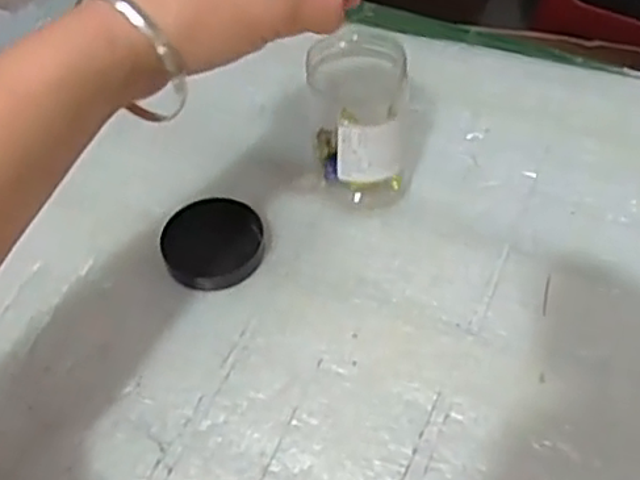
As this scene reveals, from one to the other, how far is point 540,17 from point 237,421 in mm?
1471

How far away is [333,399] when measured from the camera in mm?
408

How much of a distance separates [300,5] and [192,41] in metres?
0.048

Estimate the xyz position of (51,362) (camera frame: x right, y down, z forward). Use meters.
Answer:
(-0.142, 0.065, 0.432)

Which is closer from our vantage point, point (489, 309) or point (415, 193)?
point (489, 309)

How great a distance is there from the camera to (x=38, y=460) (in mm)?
395

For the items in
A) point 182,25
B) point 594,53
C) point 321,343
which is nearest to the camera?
point 182,25

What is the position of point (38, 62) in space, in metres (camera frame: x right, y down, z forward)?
(-0.098, -0.062, 0.276)

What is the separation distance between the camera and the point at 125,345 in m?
0.437

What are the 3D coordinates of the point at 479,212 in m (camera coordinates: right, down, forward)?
(0.098, -0.017, 0.478)

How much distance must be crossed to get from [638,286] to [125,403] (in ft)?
0.939

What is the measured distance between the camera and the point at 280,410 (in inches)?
15.96

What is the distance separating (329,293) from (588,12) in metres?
1.354

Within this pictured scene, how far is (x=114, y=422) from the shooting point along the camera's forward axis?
40.7cm

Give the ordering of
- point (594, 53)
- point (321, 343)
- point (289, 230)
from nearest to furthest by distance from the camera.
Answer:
1. point (321, 343)
2. point (289, 230)
3. point (594, 53)

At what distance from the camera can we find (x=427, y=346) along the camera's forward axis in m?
0.423

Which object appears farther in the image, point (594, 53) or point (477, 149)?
point (594, 53)

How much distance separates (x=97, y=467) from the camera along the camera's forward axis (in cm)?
39.1

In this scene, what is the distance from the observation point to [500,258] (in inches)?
17.93

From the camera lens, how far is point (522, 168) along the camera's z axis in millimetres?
500

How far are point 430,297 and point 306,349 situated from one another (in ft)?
0.247

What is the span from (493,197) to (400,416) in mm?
158
